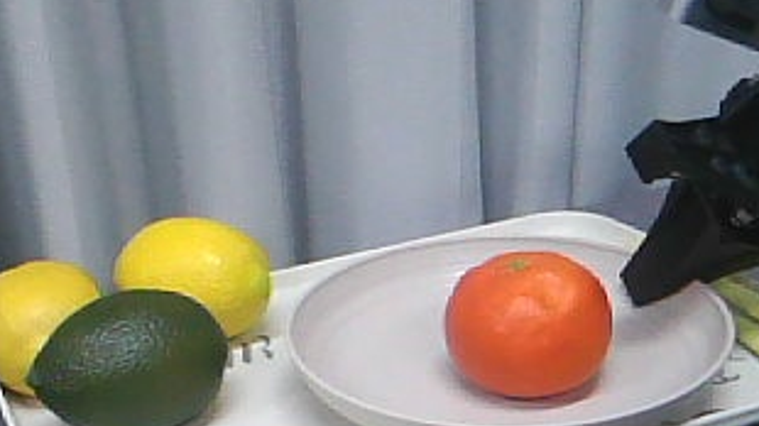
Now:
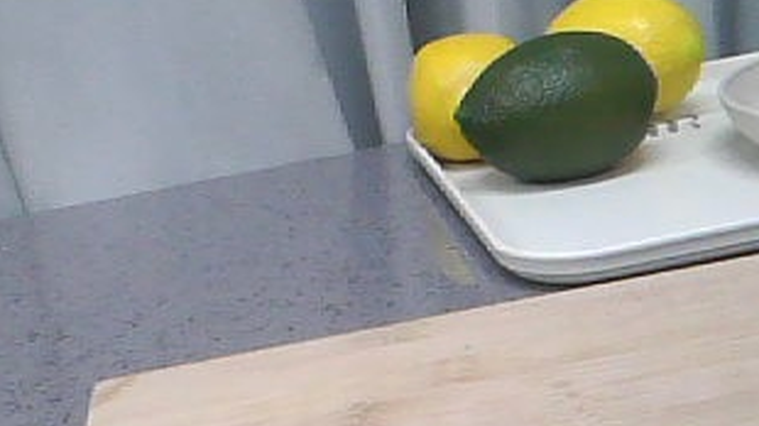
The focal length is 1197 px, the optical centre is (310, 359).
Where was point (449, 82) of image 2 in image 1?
[22, 328]
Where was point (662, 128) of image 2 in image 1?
[237, 355]
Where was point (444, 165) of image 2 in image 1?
[20, 405]
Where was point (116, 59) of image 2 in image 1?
out of view
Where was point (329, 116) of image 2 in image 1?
out of view
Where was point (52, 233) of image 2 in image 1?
out of view
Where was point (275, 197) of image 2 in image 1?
out of view
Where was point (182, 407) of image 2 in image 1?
out of view
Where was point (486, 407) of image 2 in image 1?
out of view
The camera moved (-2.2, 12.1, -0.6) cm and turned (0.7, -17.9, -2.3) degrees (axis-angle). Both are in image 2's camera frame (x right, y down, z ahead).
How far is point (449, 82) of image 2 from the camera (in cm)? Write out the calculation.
In image 1: (22, 328)
Lens distortion: small
Corrected for the turn = (22, 328) rotated by (-0.7, 17.9, 2.3) degrees = (403, 340)
Disparity in y = 340 - 82 = 258 px
Pixels from centre = 340 - 359 = -19 px
Depth = (focal length * move down - pixels from centre * move ahead) / disparity = (1197 * 12.1 - (-19) * (-0.6)) / 258 = (14483.7 - 11.4) / 258 = 14472.3 / 258 = 56.1 cm
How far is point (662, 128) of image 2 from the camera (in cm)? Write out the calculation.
In image 1: (237, 355)
Lens distortion: small
Corrected for the turn = (237, 355) rotated by (-0.7, 17.9, 2.3) degrees = (617, 375)
Disparity in y = 375 - 128 = 247 px
Pixels from centre = 375 - 359 = 16 px
Depth = (focal length * move down - pixels from centre * move ahead) / disparity = (1197 * 12.1 - 16 * (-0.6)) / 247 = (14483.7 - (-9.6)) / 247 = 14493.3 / 247 = 58.7 cm
